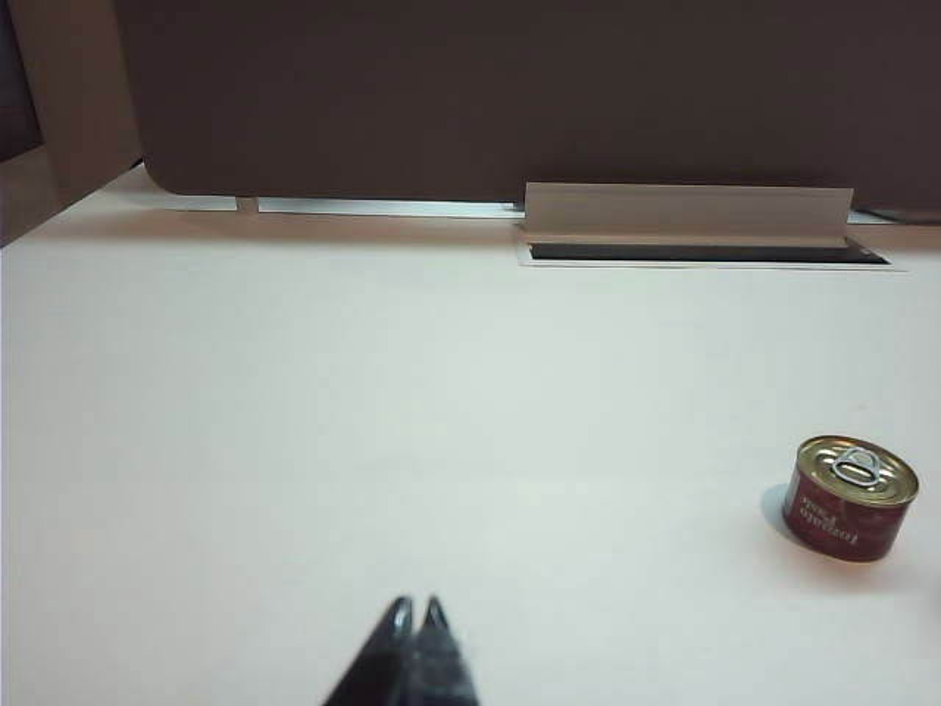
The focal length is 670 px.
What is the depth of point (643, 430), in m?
0.426
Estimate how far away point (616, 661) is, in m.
0.277
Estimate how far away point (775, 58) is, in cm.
71.3
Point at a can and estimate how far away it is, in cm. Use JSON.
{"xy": [850, 493], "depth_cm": 31.8}
